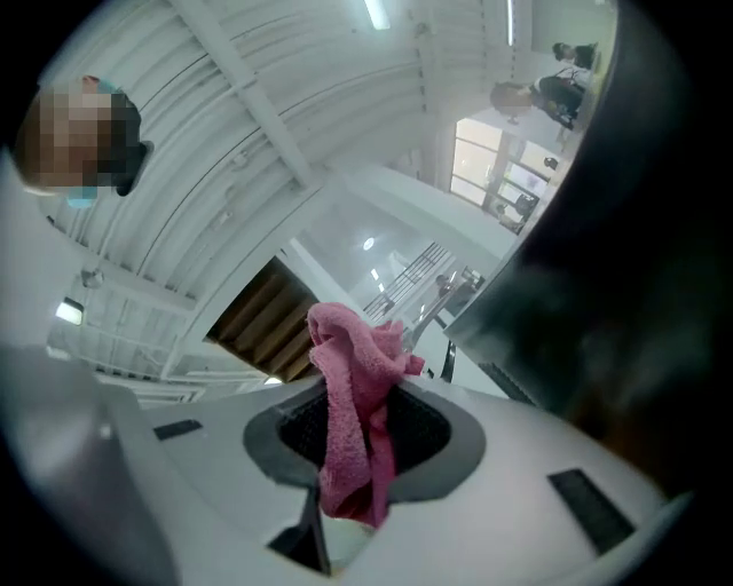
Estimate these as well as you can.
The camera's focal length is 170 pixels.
Query: Which sits in front relative to the camera, the surface at 243,377 or the surface at 411,222?
Result: The surface at 411,222 is closer.
Query: Between the surface at 439,220 and the surface at 307,334, which is further from where the shot was taken?
Result: The surface at 307,334, by depth.
Query: What's the depth to the surface at 347,161? Use meters.
Result: 1.42 metres or so.
Query: Please tell me the depth of the surface at 471,181 as seen from the camera. Use meters.
Result: The camera is 5.25 metres from the surface at 471,181.
